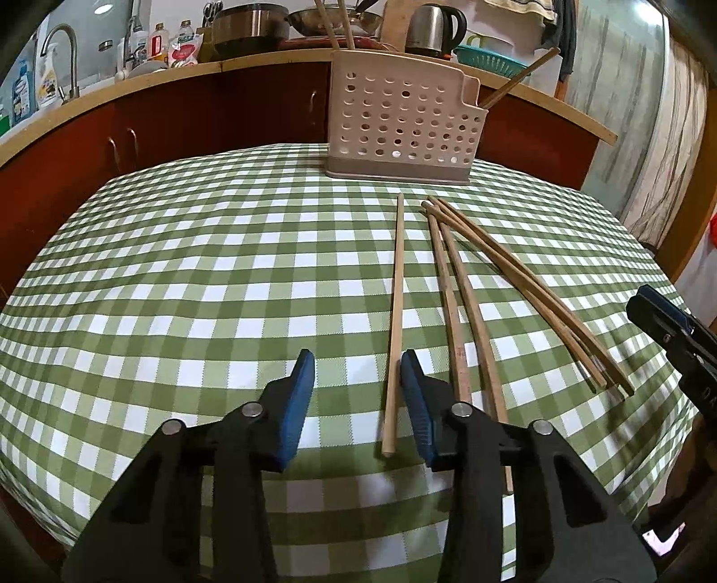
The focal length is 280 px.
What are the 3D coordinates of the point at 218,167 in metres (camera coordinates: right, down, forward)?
(-0.190, -0.166, 0.314)

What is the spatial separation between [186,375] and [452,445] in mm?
126

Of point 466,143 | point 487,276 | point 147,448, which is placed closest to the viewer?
point 147,448

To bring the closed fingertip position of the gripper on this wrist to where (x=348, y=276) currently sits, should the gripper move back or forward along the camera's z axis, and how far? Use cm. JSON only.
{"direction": "forward", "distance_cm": 5.1}

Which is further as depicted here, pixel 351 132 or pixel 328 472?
pixel 351 132

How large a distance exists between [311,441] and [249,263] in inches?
4.99

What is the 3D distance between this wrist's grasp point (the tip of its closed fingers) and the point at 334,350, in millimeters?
15

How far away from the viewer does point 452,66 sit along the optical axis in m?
0.46

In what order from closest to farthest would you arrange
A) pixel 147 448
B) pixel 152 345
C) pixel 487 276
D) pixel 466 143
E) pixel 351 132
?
pixel 147 448, pixel 152 345, pixel 487 276, pixel 351 132, pixel 466 143

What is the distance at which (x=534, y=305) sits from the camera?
0.569 feet

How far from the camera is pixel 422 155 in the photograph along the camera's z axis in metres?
0.29

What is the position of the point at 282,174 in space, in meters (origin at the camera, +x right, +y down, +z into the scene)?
(-0.091, -0.135, 0.297)

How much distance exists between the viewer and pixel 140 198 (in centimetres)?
25.6

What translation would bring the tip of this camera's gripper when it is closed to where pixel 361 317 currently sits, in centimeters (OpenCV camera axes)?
(0.2, -1.9, 2.6)

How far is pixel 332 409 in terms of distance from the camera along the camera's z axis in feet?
0.38

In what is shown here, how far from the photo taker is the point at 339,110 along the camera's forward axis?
24.4 cm

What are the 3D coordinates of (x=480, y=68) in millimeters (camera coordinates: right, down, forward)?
(411, -747, 640)

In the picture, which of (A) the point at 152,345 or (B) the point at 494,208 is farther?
(B) the point at 494,208

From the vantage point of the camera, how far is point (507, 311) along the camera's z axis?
6.66 inches

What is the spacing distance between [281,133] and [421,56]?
0.46m

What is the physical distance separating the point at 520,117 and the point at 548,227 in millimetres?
443

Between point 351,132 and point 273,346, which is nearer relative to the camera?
point 273,346

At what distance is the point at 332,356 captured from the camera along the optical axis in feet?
0.45

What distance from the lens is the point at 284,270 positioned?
17.9 cm

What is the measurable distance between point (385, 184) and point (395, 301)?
0.18m

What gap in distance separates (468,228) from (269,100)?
2.387 ft

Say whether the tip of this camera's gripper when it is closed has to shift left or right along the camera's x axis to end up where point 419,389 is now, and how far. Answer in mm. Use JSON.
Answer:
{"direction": "right", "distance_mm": 20}
